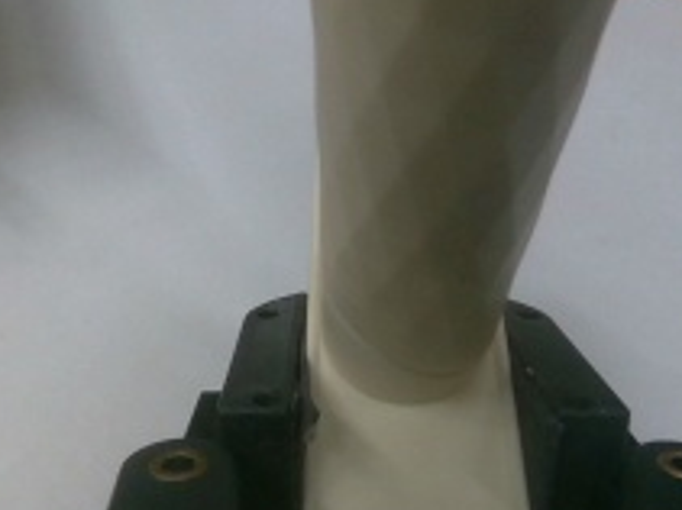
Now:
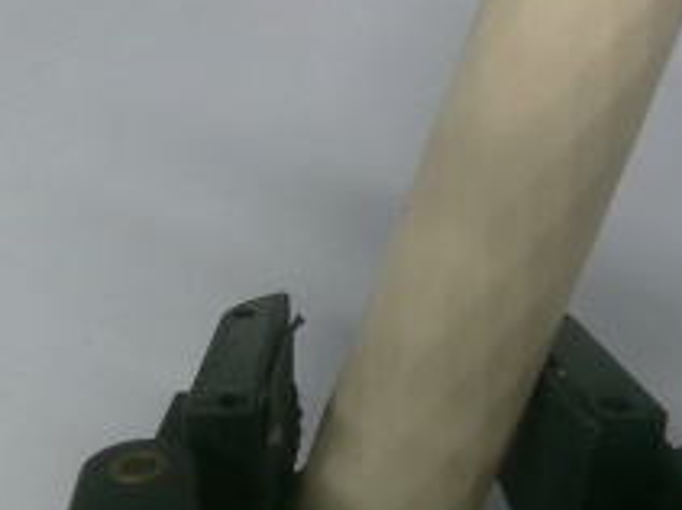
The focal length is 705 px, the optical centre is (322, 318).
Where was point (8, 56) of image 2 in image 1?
hidden
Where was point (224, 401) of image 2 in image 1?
on the gripper
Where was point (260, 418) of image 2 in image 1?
on the gripper
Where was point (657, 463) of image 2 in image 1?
on the gripper
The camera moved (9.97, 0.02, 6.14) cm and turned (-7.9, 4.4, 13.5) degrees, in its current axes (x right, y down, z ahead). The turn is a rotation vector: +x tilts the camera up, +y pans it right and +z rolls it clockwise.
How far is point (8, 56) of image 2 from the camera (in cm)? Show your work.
Same point in image 1: hidden, so can't triangulate
Depth ≈ 17.5 cm
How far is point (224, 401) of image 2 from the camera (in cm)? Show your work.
Same point in image 1: it moves with the camera, so can't triangulate
Depth ≈ 7.9 cm
